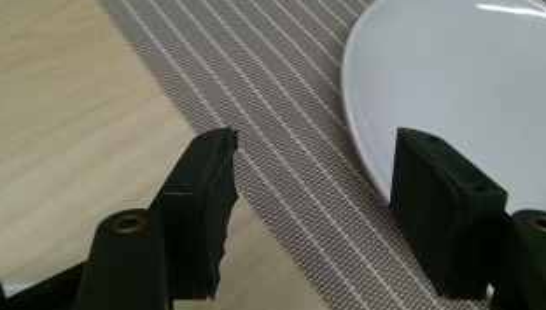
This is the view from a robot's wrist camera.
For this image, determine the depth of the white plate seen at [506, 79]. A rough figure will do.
228 mm.
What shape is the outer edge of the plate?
Rounded, curved
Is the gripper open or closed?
The gripper is open.
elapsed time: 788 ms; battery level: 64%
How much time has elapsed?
The elapsed time is 788 ms.
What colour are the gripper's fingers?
The gripper's fingers are black.
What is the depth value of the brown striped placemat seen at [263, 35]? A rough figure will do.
212 mm.
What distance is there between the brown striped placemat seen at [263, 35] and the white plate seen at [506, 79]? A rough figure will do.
152 mm.
